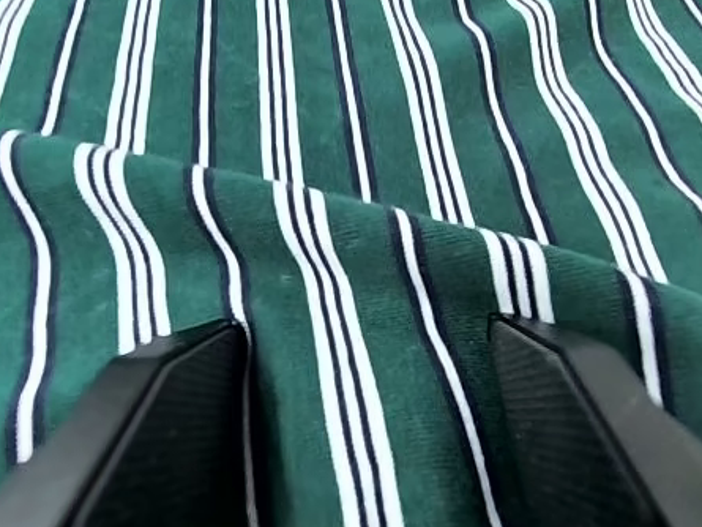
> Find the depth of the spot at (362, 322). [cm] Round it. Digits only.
10
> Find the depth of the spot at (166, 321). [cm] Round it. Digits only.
10
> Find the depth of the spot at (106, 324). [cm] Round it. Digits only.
10
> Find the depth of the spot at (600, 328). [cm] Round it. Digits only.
9
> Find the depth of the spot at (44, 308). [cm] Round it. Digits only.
10
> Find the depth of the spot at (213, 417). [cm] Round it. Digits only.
8
